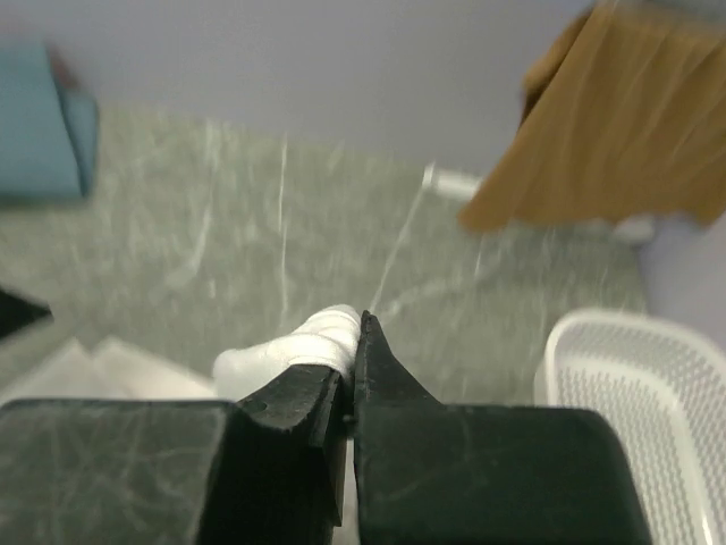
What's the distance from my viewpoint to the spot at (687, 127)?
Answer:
46.0 cm
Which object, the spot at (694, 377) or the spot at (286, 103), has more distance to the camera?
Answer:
The spot at (286, 103)
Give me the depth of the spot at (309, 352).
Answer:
10.9 cm
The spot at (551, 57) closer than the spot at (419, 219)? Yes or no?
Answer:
Yes
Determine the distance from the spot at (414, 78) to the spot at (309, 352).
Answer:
57.2 cm
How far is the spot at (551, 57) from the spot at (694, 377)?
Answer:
42.8 cm
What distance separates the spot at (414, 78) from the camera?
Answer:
60.2 cm
